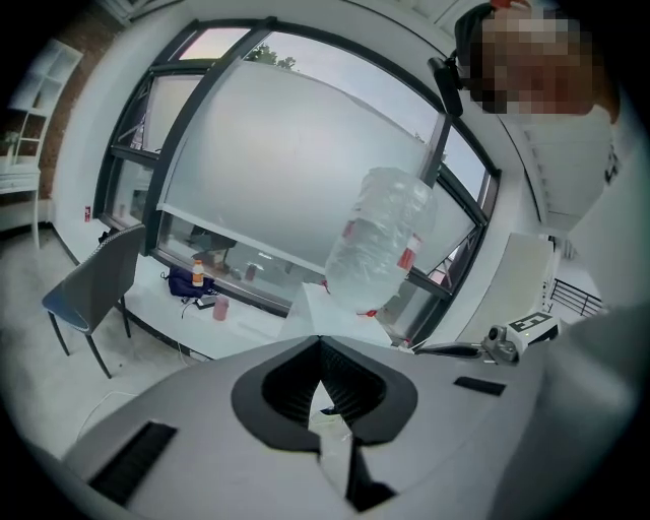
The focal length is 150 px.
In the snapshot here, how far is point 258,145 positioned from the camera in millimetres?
793

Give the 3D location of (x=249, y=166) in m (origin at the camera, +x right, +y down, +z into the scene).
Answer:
(-0.474, -0.597, 0.822)

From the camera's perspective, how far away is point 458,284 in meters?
1.227

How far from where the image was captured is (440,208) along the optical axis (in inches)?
43.73

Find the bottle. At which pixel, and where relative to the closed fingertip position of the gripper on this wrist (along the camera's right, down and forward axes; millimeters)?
[381, 239], offset (140, -110, 278)

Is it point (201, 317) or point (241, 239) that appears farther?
point (241, 239)

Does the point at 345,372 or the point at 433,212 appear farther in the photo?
the point at 433,212

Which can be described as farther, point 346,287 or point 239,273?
point 239,273

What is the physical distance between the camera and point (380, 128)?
84.5cm

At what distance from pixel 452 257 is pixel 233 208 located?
2037 mm

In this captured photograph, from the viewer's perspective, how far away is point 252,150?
2.614 feet

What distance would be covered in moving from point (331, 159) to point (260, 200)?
519 mm

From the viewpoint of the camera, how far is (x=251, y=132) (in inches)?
29.89

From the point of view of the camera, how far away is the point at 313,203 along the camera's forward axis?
3.092 ft

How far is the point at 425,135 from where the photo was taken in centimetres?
88.2

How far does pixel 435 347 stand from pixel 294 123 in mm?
1222

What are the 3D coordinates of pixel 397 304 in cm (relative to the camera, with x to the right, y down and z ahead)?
(73.4, 43.8, 144.4)

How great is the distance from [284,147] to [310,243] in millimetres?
639
